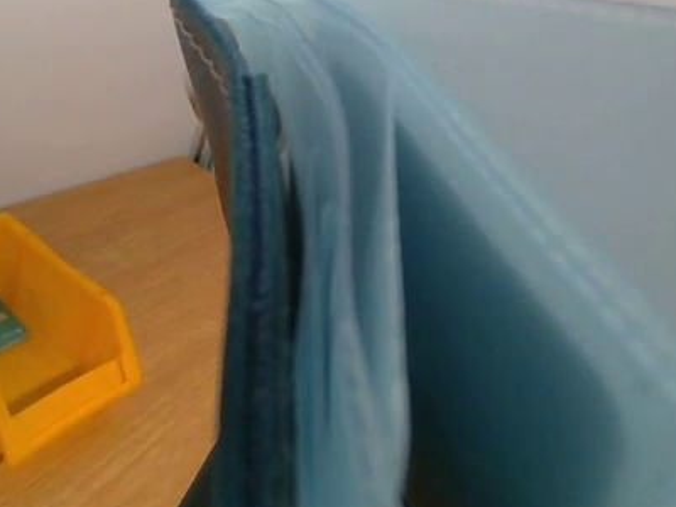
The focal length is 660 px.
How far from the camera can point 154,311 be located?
0.62 m

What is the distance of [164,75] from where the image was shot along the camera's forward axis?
0.78 m

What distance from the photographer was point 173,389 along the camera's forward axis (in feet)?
1.83

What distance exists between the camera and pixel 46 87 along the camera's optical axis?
62.8 cm

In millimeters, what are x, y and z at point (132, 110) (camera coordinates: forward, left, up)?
(764, 245, 170)

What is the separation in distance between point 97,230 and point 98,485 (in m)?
0.31

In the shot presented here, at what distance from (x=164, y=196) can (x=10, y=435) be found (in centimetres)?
42.8

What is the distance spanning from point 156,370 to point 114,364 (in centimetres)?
7.1

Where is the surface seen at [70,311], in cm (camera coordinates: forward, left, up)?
(51.7, 21.3, -4.6)

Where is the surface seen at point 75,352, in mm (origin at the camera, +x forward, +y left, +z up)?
(527, 213, -80)

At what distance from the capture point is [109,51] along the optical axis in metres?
0.67

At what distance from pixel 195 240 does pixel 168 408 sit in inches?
9.90

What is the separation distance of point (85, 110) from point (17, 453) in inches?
15.76

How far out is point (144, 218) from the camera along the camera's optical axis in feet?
2.44

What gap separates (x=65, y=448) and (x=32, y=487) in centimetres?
3.7

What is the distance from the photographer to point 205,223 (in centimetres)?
78.4

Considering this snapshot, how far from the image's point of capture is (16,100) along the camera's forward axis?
60.4 cm

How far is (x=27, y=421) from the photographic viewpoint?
1.407ft
